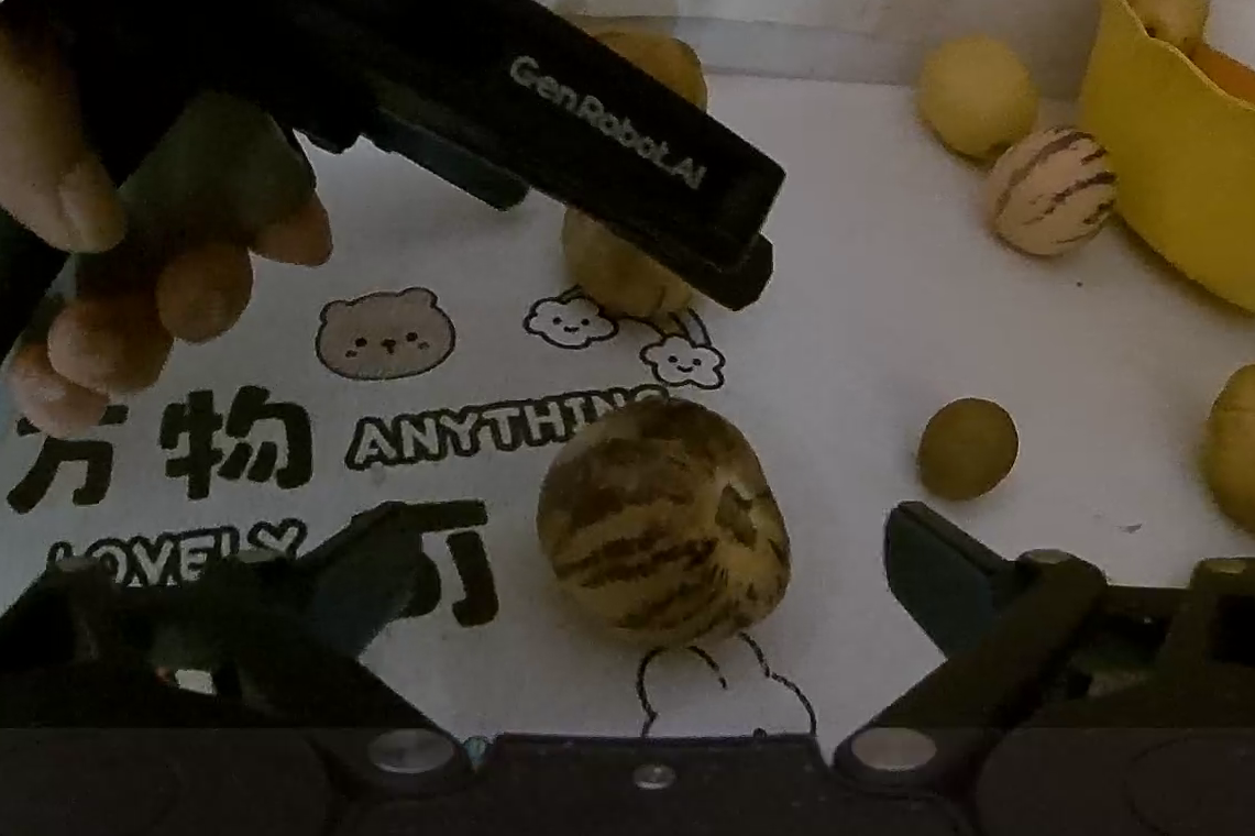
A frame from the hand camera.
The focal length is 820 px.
Query: Measure the width of the brown-striped round fruit located at (659,523) from the image. In centimeters, please. Round it. Just the number.
Result: 5
Query: Between the brownish fruit located at (971,439) and the brown-striped round fruit located at (659,523), which is further from where the shot was taken?
Result: brownish fruit
Query: What's the as-the-crow-flies distance from the brownish fruit located at (971,439) to the brown-striped round fruit located at (659,523) (centimeters)? Round it. Just the number.
Result: 11
